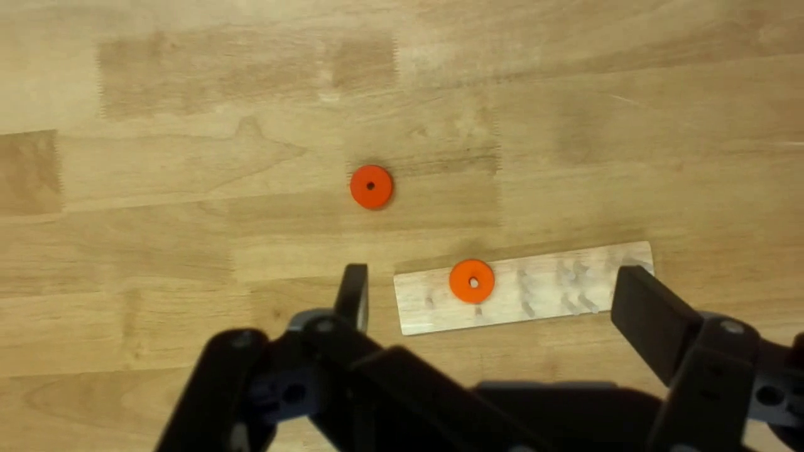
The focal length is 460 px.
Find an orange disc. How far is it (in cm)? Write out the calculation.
Location: (470, 275)
Endpoints: (449, 281), (494, 281)
Size in the image = 494 - 449 = 45 px
Physical size ~ 3.8 cm
Distance from the camera = focal length * physical size / size in the image = 460 * 3.8 / 45 = 38.8 cm
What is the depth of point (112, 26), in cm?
41.5
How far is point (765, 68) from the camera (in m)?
0.372
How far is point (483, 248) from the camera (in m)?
0.402
